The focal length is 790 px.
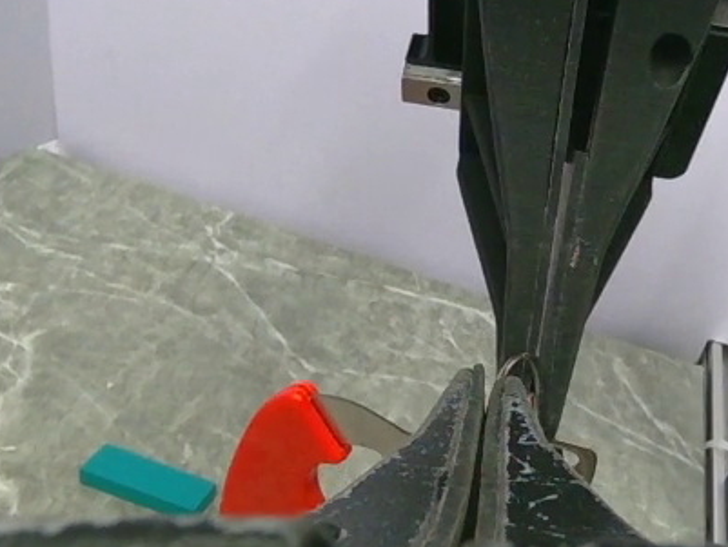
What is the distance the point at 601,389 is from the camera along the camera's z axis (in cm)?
65.2

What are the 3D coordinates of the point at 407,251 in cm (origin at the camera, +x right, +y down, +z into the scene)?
(4.7, -2.2, 81.0)

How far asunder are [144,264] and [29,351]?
135 mm

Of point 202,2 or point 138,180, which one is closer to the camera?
point 202,2

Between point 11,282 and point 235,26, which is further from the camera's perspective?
point 235,26

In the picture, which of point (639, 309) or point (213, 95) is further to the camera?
point (213, 95)

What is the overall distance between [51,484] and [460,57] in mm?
421

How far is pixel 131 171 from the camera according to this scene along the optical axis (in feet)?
2.91

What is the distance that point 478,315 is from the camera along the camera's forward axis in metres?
0.72

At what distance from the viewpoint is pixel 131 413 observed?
0.57 metres

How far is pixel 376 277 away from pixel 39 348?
0.28 metres

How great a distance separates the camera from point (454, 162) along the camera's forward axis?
29.39 inches

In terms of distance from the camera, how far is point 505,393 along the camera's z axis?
0.13 meters

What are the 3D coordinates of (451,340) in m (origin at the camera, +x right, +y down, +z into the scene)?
(0.078, 0.059, 0.685)

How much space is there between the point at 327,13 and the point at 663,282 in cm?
39.9

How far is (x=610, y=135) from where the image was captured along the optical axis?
14.1 cm

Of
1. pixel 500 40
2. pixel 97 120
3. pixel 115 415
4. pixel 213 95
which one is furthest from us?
pixel 97 120

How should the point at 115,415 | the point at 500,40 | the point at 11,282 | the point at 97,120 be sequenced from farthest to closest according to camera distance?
the point at 97,120 > the point at 11,282 > the point at 115,415 > the point at 500,40

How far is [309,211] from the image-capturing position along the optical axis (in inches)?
32.76

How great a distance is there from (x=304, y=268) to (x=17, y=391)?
26.2cm

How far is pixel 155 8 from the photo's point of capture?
79.0cm

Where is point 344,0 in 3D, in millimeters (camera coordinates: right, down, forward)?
(-14, -240, 716)

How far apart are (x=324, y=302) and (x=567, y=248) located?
567 mm
